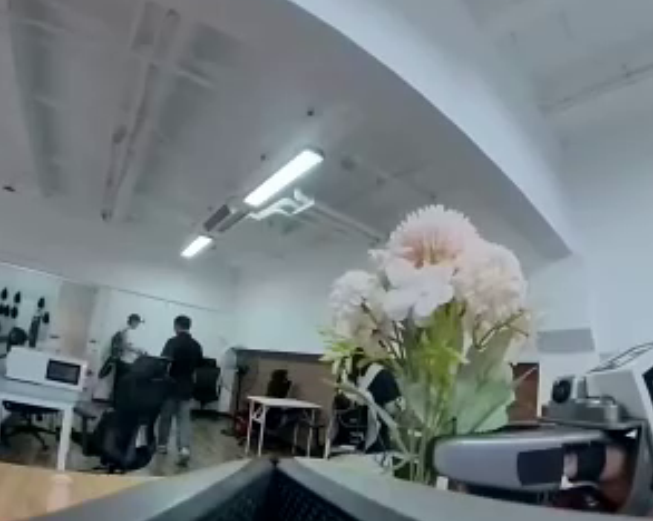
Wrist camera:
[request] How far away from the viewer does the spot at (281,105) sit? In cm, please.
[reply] 291
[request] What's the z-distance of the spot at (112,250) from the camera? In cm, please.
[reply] 523
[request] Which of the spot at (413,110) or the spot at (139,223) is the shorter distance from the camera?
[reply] spot at (413,110)
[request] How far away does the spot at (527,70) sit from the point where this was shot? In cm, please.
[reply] 218
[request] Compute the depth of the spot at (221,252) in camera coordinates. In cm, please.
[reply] 631
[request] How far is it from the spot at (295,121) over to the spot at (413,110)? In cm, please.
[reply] 211
